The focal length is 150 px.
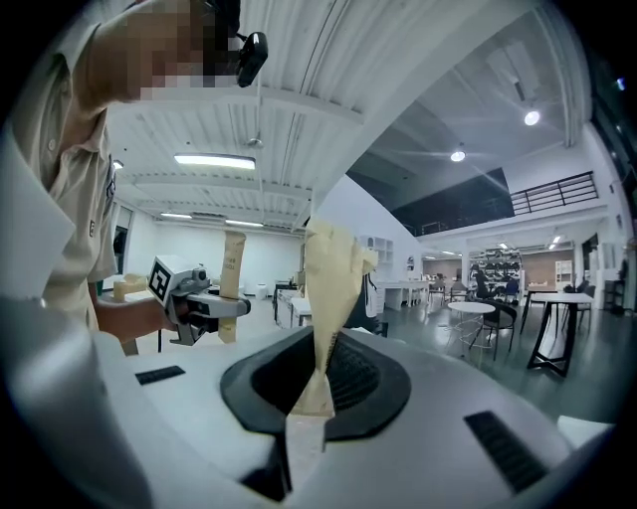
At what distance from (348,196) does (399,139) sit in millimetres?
4015

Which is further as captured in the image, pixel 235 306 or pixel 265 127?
pixel 265 127

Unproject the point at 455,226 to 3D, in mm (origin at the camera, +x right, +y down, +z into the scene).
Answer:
(6250, -1181, 5559)

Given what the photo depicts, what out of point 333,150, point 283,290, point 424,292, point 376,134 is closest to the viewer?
point 376,134

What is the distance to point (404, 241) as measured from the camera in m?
4.543

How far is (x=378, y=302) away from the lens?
3274 millimetres

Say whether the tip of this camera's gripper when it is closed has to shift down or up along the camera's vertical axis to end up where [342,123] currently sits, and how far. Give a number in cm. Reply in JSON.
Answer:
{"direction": "up", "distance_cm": 134.8}

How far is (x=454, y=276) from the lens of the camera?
8.148 metres

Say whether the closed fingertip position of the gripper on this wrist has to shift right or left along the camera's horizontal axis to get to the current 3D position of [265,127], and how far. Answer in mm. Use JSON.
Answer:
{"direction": "left", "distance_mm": 677}

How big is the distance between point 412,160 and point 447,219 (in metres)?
3.287

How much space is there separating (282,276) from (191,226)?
13.347ft

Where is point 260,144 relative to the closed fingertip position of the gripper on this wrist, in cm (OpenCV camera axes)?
(-65.4, -122.0, 126.1)

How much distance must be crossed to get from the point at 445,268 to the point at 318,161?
36.917 ft

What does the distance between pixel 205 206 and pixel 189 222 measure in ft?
5.121

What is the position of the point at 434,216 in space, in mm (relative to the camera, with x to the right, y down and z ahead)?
(5934, -1849, 6658)

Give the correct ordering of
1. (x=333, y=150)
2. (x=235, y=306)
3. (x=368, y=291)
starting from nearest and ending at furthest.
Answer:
(x=235, y=306) < (x=333, y=150) < (x=368, y=291)

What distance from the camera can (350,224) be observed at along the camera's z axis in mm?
3711

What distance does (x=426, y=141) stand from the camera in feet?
14.853

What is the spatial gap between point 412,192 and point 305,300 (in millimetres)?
8092

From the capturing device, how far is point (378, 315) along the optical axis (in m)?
3.160

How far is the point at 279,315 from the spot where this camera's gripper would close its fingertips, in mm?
2817

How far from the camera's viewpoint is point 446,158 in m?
4.862

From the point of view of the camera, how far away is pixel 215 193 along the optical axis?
10.373 ft

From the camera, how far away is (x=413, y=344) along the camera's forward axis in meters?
1.728

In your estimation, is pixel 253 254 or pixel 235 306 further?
pixel 253 254

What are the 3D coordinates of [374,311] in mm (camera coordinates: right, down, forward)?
(884, 993, 2296)

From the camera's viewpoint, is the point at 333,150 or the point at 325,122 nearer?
the point at 325,122
